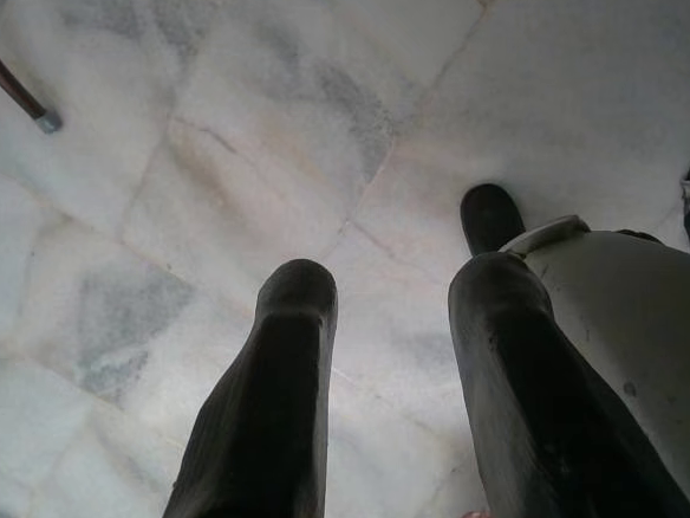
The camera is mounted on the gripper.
**Question:** what is distance of the spot at (46,313) to the camera
a: 72 cm
b: 156 cm
**Answer:** a

**Question:** depth of the spot at (459,479)
a: 32 cm
b: 275 cm
c: 134 cm
d: 65 cm
**Answer:** d

**Question:** What is the distance between the camera and the spot at (392,265)?
a: 61 cm
b: 14 cm
c: 29 cm
d: 128 cm
**Answer:** a

**Question:** So is the spot at (451,465) further from the camera than 30 cm, would you say?
a: Yes
b: No
**Answer:** a

**Question:** I need to know which of the spot at (612,95) and the spot at (2,202) is farther from the camera.
a: the spot at (612,95)
b: the spot at (2,202)
**Answer:** b

**Question:** Would you say the spot at (427,194) lies more than 90 cm from where the camera is?
a: Yes
b: No
**Answer:** b

